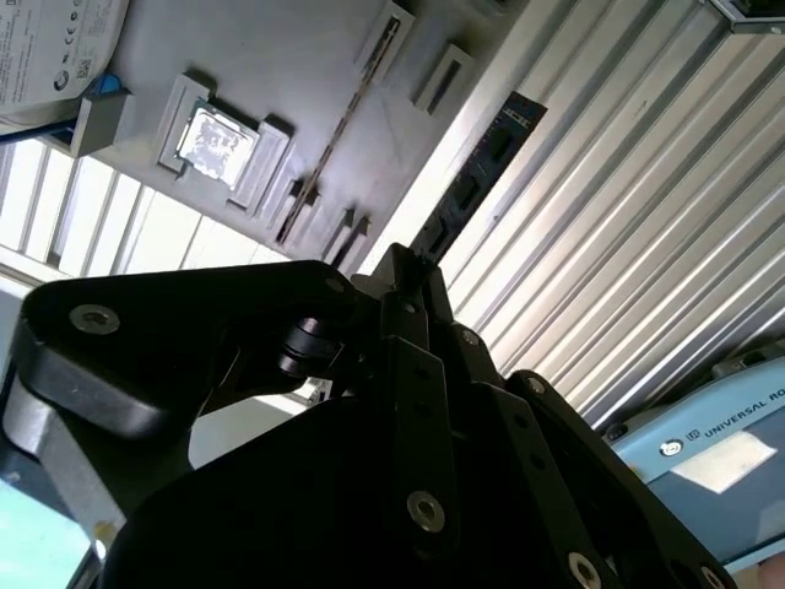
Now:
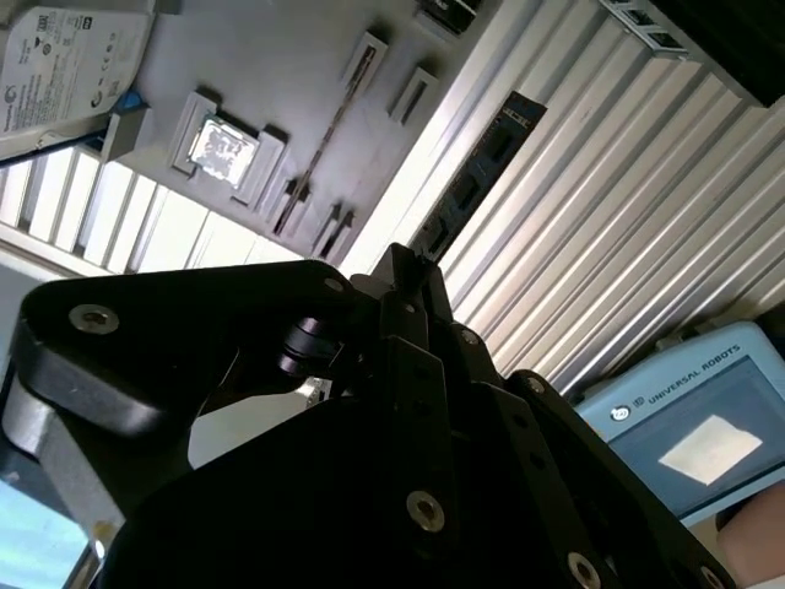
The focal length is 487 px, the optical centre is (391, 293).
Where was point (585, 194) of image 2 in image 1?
[638, 198]
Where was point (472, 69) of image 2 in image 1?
[512, 49]
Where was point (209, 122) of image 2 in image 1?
[200, 110]
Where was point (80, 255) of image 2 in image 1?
[55, 266]
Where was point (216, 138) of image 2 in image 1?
[209, 129]
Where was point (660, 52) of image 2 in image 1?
[741, 25]
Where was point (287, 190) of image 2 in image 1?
[292, 192]
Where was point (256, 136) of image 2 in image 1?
[256, 128]
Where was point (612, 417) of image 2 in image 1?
[662, 452]
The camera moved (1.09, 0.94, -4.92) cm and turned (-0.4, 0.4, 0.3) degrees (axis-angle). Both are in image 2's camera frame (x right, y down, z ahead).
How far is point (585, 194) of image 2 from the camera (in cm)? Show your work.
Same point in image 1: (638, 198)
Lens distortion: small
Corrected for the turn = (638, 198) rotated by (0.4, -0.4, -0.3) degrees = (634, 194)
Disparity in x = 634 - 585 = 49 px
Pixels from centre = 634 - 391 = 243 px
Depth = (focal length × move right - pixels from centre × move ahead) / disparity = (487 × 1.09 - 243 × (-4.92)) / 49 = (530.83 - (-1195.56)) / 49 = 1726.39 / 49 = 35.2 cm
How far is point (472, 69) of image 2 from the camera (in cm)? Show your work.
Same point in image 1: (512, 49)
Lens distortion: small
Corrected for the turn = (512, 49) rotated by (0.4, -0.4, -0.3) degrees = (508, 45)
Disparity in x = 508 - 472 = 36 px
Pixels from centre = 508 - 391 = 117 px
Depth = (focal length × move right - pixels from centre × move ahead) / disparity = (487 × 1.09 - 117 × (-4.92)) / 36 = (530.83 - (-575.64)) / 36 = 1106.47 / 36 = 30.7 cm
